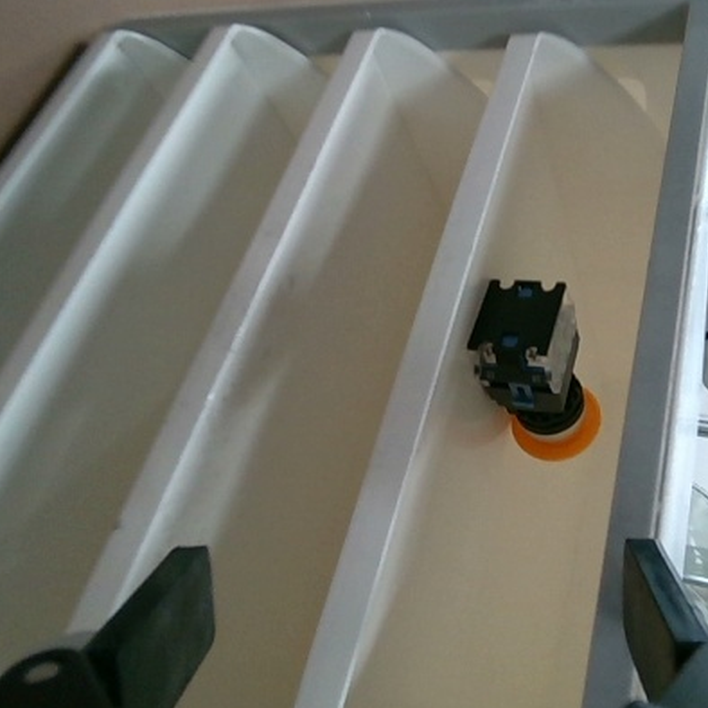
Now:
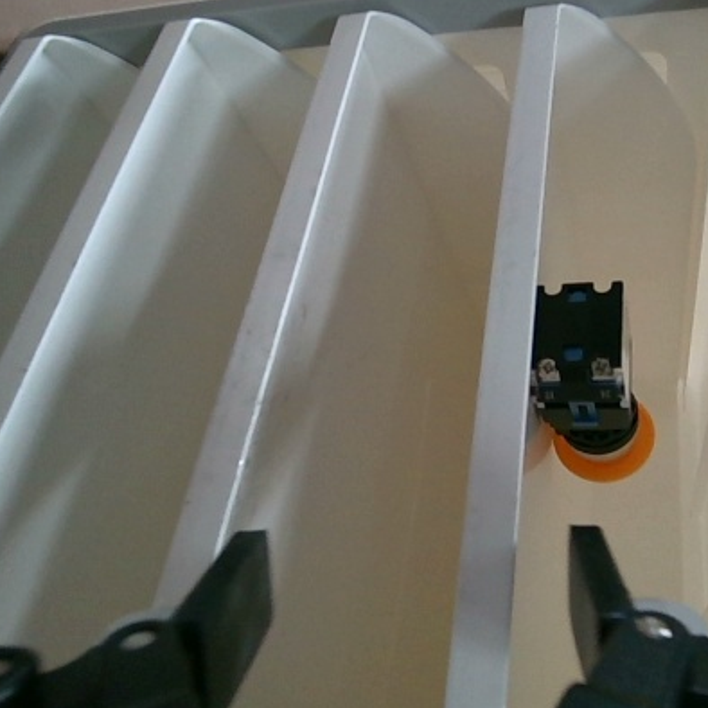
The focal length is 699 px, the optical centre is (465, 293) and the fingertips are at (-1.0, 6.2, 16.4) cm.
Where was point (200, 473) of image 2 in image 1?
[179, 401]
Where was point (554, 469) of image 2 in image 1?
[507, 443]
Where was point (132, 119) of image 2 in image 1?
[175, 108]
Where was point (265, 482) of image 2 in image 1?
[234, 417]
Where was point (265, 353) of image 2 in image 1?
[243, 312]
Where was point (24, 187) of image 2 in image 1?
[91, 155]
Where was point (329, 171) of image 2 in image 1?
[324, 166]
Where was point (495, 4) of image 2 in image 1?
[490, 28]
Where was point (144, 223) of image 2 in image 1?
[178, 193]
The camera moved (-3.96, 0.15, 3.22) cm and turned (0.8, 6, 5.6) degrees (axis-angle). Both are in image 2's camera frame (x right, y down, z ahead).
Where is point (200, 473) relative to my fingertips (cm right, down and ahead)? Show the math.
Same point in image 1: (179, 401)
Lens distortion: small
Corrected for the turn = (179, 401) rotated by (-0.8, -6, -5.6) degrees = (102, 449)
Disparity in x = 102 - 200 = -98 px
Pixels from centre = 102 - 465 = -363 px
Depth = (focal length * move right - pixels from centre * move ahead) / disparity = (699 * (-3.96) - (-363) * 3.22) / (-98) = (-2768.04 - (-1168.86)) / (-98) = -1599.18 / (-98) = 16.3 cm
Right of the camera = (x - centre x) * depth / focal length = (200 - 465) * 16.3 / 699 = -6.2 cm
Down from the camera = (y - centre y) * depth / focal length = (473 - 293) * 16.3 / 699 = 4.2 cm
Offset = (right, down, depth) - fingertips = (-6.2, 4.2, 16.3) - (-1.0, 6.2, 16.4) = (-5.2, -2.0, -0.1) cm
Between the fingers? no
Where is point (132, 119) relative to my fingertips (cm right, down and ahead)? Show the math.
Same point in image 1: (175, 108)
Lens distortion: small
Corrected for the turn = (175, 108) rotated by (-0.8, -6, -5.6) degrees = (69, 143)
Disparity in x = 69 - 132 = -63 px
Pixels from centre = 69 - 465 = -396 px
Depth = (focal length * move right - pixels from centre * move ahead) / disparity = (699 * (-3.96) - (-396) * 3.22) / (-63) = (-2768.04 - (-1275.12)) / (-63) = -1492.92 / (-63) = 23.7 cm
Right of the camera = (x - centre x) * depth / focal length = (132 - 465) * 23.7 / 699 = -11.3 cm
Down from the camera = (y - centre y) * depth / focal length = (119 - 293) * 23.7 / 699 = -5.9 cm
Offset = (right, down, depth) - fingertips = (-11.3, -5.9, 23.7) - (-1.0, 6.2, 16.4) = (-10.3, -12.1, 7.3) cm
Between the fingers? no
